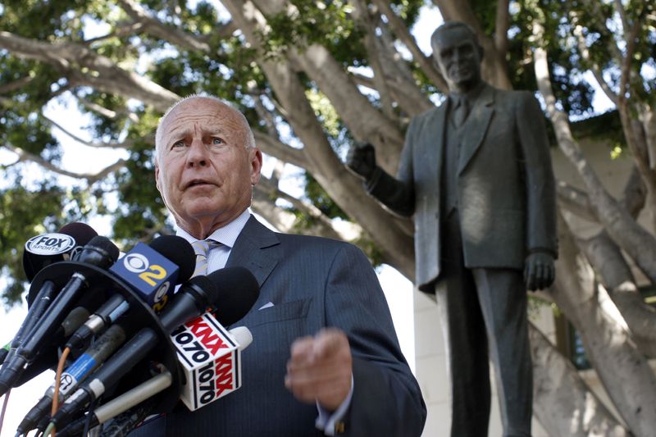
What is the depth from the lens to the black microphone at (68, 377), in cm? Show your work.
Opposite edges: (122, 327), (17, 436)
Actual span across the view ≈ 27.7 cm
Span in pixels = sqrt((122 - 17)^2 + (436 - 327)^2) = 151 px
Focal length ≈ 1120 px
Distance = focal length * actual span / span in pixels = 1120 * 27.7 / 151 = 205.5 cm
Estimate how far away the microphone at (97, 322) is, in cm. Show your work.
Opposite edges: (68, 348), (125, 299)
Actual span across the view ≈ 14.2 cm
Span in pixels = sqrt((125 - 68)^2 + (348 - 299)^2) = 75 px
Distance = focal length * actual span / span in pixels = 1120 * 14.2 / 75 = 212.1 cm
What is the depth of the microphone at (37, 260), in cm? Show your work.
Opposite edges: (96, 231), (0, 365)
Actual span across the view ≈ 36.1 cm
Span in pixels = sqrt((96 - 0)^2 + (365 - 231)^2) = 165 px
Distance = focal length * actual span / span in pixels = 1120 * 36.1 / 165 = 245.0 cm
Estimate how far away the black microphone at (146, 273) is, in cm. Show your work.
Opposite edges: (185, 240), (136, 293)
Actual span across the view ≈ 14.0 cm
Span in pixels = sqrt((185 - 136)^2 + (293 - 240)^2) = 72 px
Distance = focal length * actual span / span in pixels = 1120 * 14.0 / 72 = 217.8 cm
